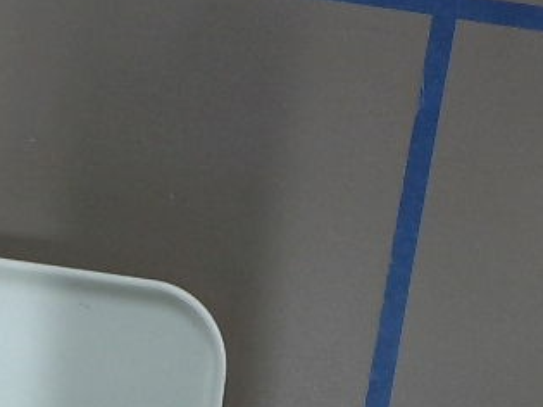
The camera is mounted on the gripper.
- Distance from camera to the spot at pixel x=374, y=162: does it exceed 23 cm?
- Yes
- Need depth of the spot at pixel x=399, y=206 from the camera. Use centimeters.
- Estimated at 34 cm.
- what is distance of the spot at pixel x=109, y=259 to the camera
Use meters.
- 0.35 m from the camera.
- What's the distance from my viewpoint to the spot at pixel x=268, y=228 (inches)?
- Roughly 13 in.
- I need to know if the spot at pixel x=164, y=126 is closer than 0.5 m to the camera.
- Yes
